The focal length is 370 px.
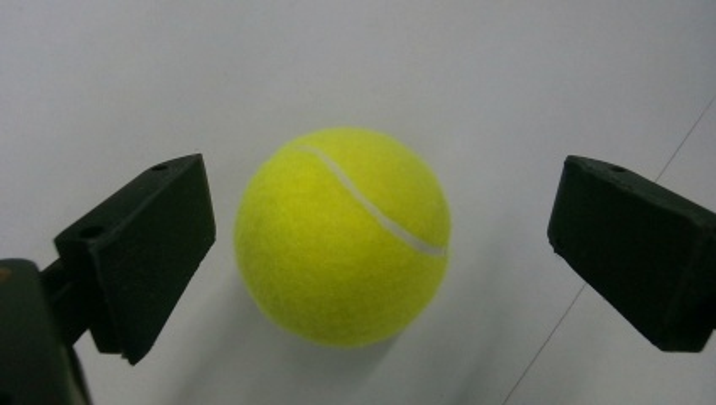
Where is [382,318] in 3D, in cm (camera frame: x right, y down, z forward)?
(0.6, 3.0, 9.5)

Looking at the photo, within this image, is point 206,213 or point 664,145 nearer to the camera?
point 206,213

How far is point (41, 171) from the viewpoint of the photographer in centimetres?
14.3

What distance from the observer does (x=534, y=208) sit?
6.32 inches

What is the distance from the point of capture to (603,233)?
0.077 meters

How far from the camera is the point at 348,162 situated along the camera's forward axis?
9.4cm

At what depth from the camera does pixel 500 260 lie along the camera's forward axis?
0.154m

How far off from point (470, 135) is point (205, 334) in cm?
13.6

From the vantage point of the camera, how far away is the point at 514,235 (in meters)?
0.157

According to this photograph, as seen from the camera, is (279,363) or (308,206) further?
(279,363)

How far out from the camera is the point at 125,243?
2.47 inches

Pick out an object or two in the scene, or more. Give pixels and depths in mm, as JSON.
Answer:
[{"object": "yellow tennis ball", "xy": [341, 235], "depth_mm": 88}]

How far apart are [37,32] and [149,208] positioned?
0.148 meters

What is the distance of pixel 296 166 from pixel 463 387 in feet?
0.363

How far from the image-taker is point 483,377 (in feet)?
0.473

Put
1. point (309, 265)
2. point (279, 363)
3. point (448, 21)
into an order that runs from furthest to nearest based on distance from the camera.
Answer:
point (448, 21), point (279, 363), point (309, 265)

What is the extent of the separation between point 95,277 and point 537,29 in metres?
0.202

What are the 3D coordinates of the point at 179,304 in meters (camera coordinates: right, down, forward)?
(-0.067, 0.038, 0.138)
